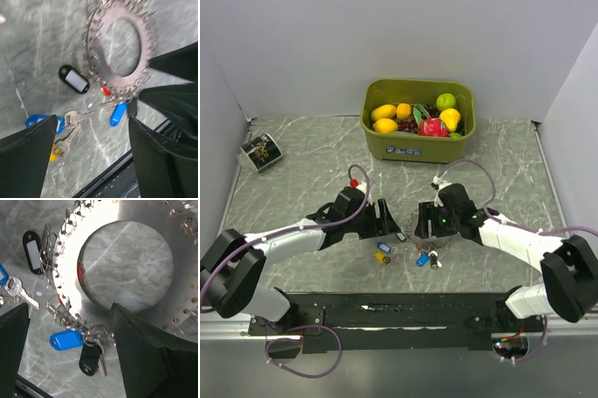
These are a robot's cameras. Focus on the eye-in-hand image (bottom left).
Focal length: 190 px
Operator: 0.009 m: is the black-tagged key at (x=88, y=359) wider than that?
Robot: yes
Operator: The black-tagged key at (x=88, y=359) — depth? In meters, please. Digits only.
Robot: 0.210
